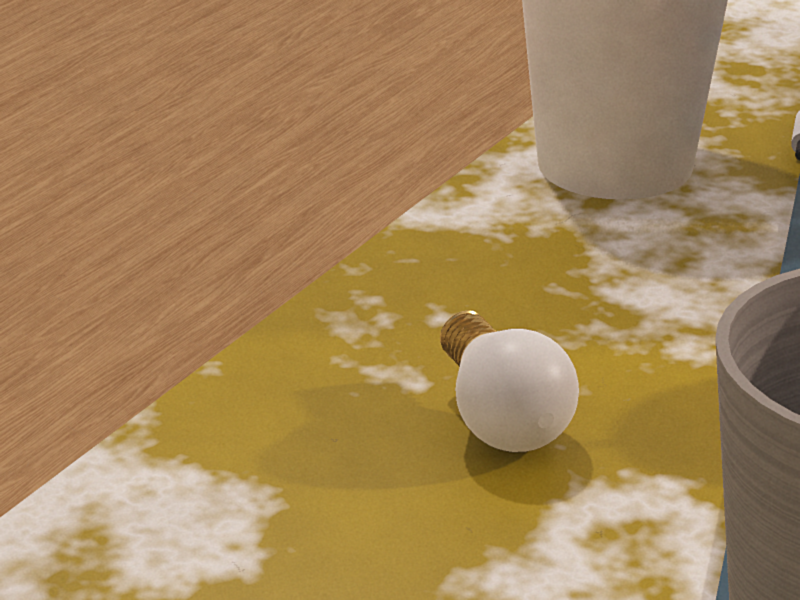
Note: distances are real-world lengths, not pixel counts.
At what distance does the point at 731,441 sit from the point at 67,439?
1767mm

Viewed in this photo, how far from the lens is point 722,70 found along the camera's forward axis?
3.010ft

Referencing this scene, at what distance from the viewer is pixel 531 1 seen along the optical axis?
2.582 ft

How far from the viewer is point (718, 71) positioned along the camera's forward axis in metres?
0.92

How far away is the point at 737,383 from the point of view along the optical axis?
48.3 cm

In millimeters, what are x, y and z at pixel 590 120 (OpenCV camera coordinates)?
(72, -68, 793)

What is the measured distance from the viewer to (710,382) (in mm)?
696

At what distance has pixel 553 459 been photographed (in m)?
0.66

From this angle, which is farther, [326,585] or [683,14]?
[683,14]

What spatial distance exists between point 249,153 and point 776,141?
1.98 meters

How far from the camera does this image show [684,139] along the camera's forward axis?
2.646 ft

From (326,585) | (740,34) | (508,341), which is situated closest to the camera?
(326,585)

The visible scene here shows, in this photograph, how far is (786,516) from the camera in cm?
48.6

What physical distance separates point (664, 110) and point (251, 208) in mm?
1894

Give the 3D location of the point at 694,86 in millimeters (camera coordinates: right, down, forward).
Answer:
(111, -80, 794)

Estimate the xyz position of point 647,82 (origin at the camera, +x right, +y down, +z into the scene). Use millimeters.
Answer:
(92, -80, 781)

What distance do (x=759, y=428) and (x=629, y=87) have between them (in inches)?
12.60

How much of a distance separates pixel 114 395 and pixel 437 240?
153.8cm

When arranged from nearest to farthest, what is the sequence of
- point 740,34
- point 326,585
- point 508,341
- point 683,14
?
1. point 326,585
2. point 508,341
3. point 683,14
4. point 740,34

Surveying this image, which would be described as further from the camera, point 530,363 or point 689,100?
point 689,100

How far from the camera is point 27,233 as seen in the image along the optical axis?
8.549 feet
